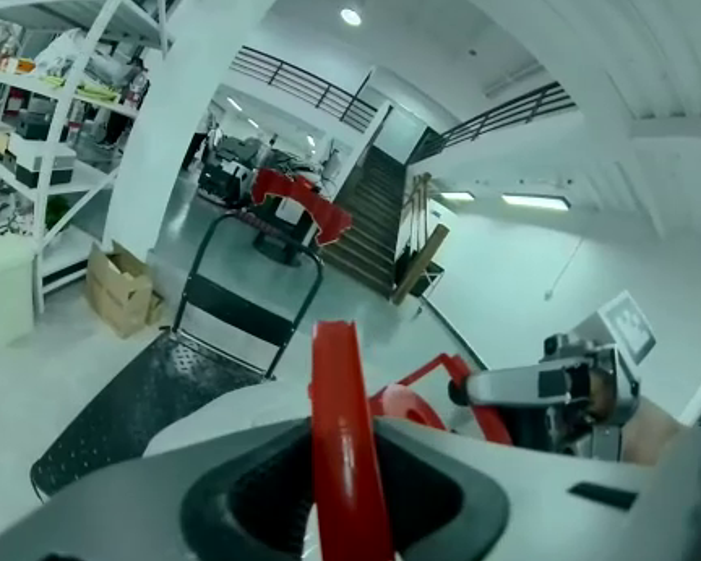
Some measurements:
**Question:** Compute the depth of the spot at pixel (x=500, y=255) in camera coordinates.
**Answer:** 145.0 inches

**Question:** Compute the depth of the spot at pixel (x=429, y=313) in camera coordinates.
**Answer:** 159.4 inches

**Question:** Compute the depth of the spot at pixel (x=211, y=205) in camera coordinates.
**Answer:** 116.9 inches

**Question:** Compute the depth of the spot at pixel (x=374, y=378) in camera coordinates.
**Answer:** 61.5 inches

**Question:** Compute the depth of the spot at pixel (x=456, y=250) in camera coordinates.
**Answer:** 191.6 inches

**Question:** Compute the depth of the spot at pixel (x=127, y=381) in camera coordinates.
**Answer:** 25.9 inches

